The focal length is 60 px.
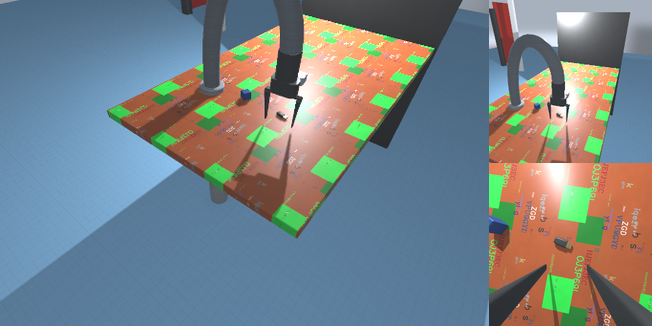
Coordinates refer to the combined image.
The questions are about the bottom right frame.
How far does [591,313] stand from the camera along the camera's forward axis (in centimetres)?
13.1

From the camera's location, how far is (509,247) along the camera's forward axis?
13.8cm

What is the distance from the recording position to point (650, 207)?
126 mm

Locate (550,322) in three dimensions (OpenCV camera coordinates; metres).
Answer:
(-0.047, 0.184, 0.134)

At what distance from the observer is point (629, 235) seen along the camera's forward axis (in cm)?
12.8

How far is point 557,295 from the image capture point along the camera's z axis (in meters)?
0.134

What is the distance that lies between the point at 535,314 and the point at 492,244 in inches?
7.89

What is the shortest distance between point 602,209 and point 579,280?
0.172 meters

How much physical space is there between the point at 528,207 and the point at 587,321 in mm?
300

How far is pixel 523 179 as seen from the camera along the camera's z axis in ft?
0.449

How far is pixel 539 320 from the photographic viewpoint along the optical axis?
0.135m

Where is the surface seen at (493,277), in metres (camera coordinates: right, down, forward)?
(-0.189, 0.080, 0.139)

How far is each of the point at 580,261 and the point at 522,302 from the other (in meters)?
0.171

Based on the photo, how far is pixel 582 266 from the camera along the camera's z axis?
131 millimetres
